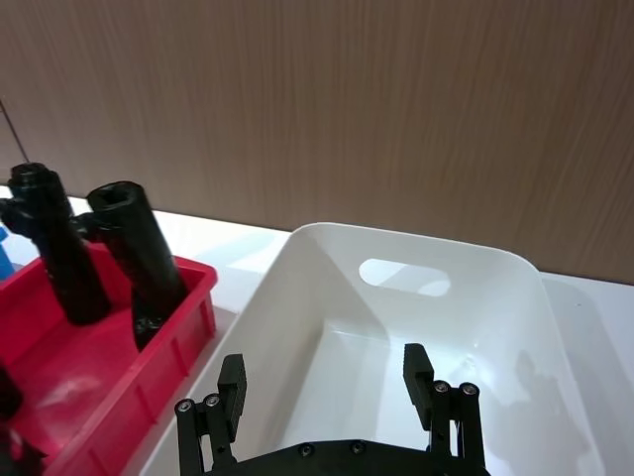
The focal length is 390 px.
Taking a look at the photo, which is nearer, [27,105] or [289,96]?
[289,96]

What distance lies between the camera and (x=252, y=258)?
1.621 ft

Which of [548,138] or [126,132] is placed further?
[126,132]

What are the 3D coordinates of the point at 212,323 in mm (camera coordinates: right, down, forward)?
(-100, 83, 378)

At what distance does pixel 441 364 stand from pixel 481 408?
48mm

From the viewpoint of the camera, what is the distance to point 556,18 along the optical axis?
0.338 metres

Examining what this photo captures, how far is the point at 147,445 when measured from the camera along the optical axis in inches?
11.62

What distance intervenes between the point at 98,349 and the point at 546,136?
0.487 m

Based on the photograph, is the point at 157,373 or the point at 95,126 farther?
the point at 95,126

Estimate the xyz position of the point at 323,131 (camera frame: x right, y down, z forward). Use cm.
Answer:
(1.0, -12.4, 45.3)

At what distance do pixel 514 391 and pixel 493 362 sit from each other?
0.042 metres

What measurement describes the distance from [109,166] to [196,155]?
0.152 metres

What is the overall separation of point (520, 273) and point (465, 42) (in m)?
0.223

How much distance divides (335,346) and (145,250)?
0.193 meters

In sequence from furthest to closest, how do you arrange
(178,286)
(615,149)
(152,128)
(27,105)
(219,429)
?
1. (27,105)
2. (152,128)
3. (615,149)
4. (178,286)
5. (219,429)

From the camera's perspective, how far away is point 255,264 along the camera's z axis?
0.484 metres

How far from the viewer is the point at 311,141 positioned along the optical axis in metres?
0.464

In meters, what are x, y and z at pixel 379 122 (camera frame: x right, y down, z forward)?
(0.071, -0.128, 0.430)

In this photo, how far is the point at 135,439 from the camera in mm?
288

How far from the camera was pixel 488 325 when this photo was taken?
13.18 inches

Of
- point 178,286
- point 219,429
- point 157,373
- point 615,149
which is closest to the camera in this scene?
point 219,429

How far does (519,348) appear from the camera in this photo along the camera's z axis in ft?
0.966

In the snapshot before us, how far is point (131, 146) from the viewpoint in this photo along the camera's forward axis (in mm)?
538
